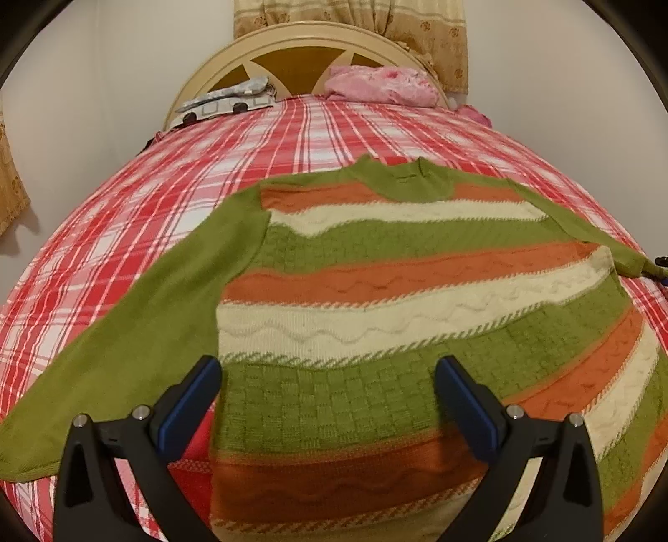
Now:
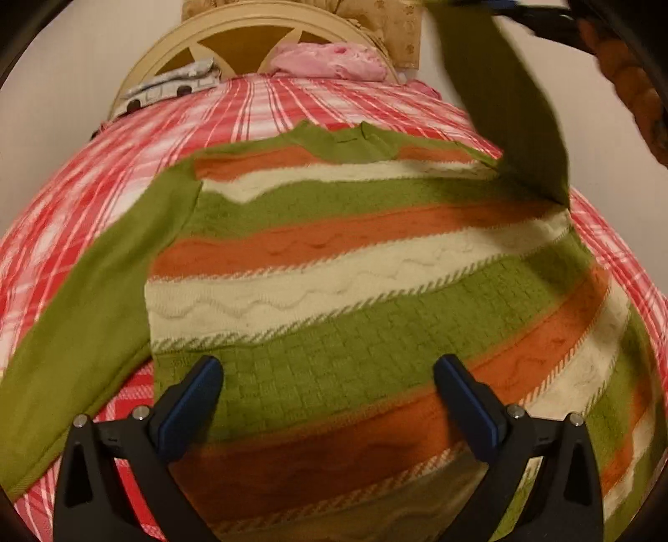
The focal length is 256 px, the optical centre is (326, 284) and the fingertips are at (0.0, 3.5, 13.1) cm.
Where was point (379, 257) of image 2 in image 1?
[434, 301]
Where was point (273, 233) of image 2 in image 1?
[339, 271]
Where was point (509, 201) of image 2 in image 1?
[555, 244]
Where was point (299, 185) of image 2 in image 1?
[362, 224]
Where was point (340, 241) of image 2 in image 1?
[400, 283]
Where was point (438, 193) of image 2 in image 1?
[489, 236]
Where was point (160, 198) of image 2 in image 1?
[228, 225]
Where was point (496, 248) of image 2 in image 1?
[540, 295]
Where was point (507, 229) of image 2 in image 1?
[551, 274]
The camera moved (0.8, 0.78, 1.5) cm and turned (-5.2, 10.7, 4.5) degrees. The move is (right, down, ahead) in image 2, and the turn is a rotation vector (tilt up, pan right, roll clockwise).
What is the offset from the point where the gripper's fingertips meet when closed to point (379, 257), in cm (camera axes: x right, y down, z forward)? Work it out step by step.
In image 1: (434, 301)
Lens distortion: too large to triangulate
Depth by eye ≈ 14.3 cm
Right of the camera = (x − centre x) × depth / focal length = (379 − 326) × 14.3 / 256 = 3.0 cm
Down from the camera = (y − centre y) × depth / focal length = (257 − 284) × 14.3 / 256 = -1.5 cm
Offset = (right, down, depth) − fingertips = (3.0, -1.5, 14.3) − (0.0, 3.5, 13.1) = (3.0, -5.0, 1.2) cm
If I closed now, would that point be between the fingertips? no
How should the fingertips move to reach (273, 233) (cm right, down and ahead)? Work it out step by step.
In image 1: (339, 271)
Lens distortion: small
Without the rotation = (339, 271) rotated by (5.2, -10.7, -4.5) degrees = (289, 248)
Parallax in x = 289 − 273 = 16 px
Pixels from centre = 289 − 326 = -37 px
Depth = (focal length × move right − pixels from centre × move ahead) / parallax = (256 × 0.8 − (-37) × 1.5) / 16 = (204.8 − (-55.5)) / 16 = 260.3 / 16 = 16.3 cm
Right of the camera ≈ -3.5 cm
Down from the camera ≈ -3.3 cm
Offset = (right, down, depth) − fingertips = (-3.5, -3.3, 16.3) − (0.0, 3.5, 13.1) = (-3.5, -6.8, 3.2) cm
If I closed now, would that point be between the fingertips? no
